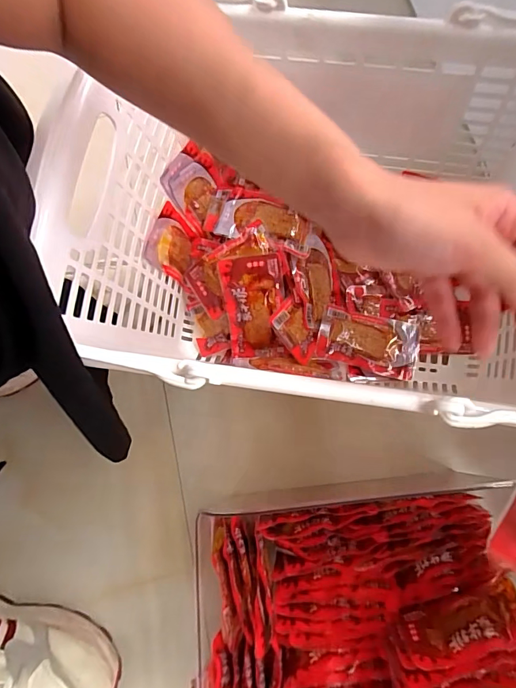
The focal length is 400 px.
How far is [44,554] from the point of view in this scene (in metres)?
0.493

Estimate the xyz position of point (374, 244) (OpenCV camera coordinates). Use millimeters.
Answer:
(61, -52, 194)

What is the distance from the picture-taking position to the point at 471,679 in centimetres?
30.0

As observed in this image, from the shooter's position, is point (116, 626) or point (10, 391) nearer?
point (116, 626)

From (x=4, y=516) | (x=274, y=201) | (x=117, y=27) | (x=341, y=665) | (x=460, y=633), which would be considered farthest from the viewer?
(x=4, y=516)

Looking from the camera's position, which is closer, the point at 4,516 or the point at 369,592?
the point at 369,592

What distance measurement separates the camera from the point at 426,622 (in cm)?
33.1

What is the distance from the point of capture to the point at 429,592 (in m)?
0.354

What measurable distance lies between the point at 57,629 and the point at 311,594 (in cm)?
26.1

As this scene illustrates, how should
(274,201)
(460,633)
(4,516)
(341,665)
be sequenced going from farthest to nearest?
(4,516)
(274,201)
(341,665)
(460,633)

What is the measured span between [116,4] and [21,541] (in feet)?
1.704

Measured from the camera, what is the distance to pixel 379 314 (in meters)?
0.452

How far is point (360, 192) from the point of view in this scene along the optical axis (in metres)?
0.182

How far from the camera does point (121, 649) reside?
1.487 ft

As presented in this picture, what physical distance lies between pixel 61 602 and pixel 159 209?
1.420ft

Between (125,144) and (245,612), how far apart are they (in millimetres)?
442

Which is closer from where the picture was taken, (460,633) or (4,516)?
(460,633)

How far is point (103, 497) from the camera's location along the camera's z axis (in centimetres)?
48.8

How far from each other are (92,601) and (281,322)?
364mm

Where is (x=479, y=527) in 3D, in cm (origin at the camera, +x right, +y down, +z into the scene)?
(21.1, 17.1, 35.7)

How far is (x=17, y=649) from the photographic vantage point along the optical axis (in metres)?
0.414

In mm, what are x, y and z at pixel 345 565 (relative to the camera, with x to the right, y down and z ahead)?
(85, 205, 374)

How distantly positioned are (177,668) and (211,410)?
0.838 feet
